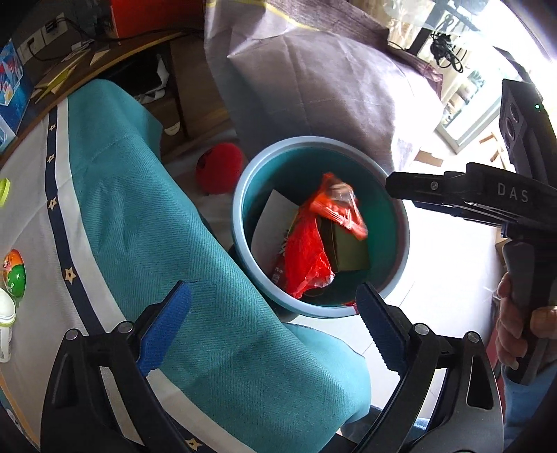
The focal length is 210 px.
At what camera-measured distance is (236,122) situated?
0.430 m

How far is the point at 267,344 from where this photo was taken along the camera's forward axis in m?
0.137

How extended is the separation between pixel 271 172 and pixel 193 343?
0.236 m

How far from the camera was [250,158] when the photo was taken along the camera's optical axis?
0.507m

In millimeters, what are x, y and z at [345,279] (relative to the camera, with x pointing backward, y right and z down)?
(-308, 113, 83)

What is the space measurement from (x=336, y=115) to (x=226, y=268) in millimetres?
265

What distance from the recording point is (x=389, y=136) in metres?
0.270

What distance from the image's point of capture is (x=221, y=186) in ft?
2.085

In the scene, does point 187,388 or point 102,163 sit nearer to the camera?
point 187,388

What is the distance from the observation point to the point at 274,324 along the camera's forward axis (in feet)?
0.476

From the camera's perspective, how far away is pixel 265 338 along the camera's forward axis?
0.139 m

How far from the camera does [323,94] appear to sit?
0.904 feet

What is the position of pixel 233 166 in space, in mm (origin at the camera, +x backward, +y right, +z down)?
(-614, -116, -178)

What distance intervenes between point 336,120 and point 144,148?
0.853 feet

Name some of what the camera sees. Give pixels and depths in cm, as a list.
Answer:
- teal cloth [174, 227]: 15.6 cm

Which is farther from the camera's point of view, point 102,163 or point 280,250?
point 280,250

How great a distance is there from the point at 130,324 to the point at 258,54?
411mm

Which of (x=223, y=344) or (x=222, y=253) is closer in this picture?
(x=223, y=344)
